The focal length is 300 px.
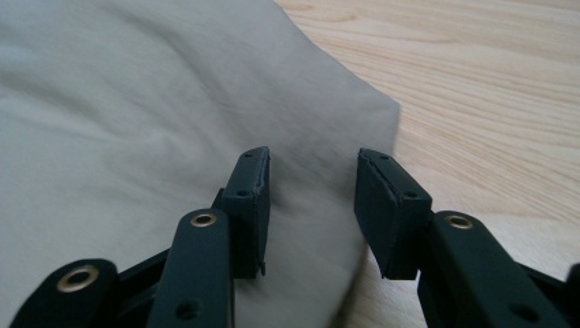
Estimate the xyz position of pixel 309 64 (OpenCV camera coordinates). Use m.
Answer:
(0.011, -0.055, 0.166)

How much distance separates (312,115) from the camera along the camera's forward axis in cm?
14.2

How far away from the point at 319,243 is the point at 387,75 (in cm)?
11.0

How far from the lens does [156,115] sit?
16.2 centimetres

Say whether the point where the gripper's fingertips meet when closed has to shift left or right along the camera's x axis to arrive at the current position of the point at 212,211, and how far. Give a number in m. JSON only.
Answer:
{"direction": "left", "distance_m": 0.028}

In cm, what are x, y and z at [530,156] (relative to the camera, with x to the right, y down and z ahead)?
(10.6, -0.3, 13.0)

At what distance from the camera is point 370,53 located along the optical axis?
17.7 centimetres

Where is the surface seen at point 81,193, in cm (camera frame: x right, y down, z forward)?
(-9.2, 1.3, 13.0)

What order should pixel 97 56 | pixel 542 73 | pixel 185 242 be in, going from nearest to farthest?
pixel 185 242, pixel 542 73, pixel 97 56

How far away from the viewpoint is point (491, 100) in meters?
0.149

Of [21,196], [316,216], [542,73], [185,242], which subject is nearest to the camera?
[185,242]

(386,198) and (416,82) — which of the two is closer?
(386,198)

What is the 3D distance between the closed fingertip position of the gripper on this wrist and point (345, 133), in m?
0.033

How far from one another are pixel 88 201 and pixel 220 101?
78 millimetres

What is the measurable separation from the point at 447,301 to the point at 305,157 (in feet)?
0.259

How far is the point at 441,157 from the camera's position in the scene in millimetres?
133

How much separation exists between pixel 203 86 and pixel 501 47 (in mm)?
172

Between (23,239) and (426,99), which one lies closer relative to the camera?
(23,239)

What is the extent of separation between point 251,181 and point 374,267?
1.94 inches

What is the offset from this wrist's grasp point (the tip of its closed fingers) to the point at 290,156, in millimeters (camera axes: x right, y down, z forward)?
(-8, -10, 18)

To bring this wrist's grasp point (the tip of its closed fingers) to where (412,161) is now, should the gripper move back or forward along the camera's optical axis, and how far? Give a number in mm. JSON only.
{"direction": "forward", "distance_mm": 21}

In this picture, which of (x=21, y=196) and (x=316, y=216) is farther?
(x=21, y=196)

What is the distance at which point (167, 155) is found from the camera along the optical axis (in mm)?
142

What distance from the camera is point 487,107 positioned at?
14.7cm

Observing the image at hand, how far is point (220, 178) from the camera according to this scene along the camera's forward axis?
0.129 meters

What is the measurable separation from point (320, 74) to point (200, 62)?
0.069 m

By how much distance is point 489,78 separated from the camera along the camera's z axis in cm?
15.7
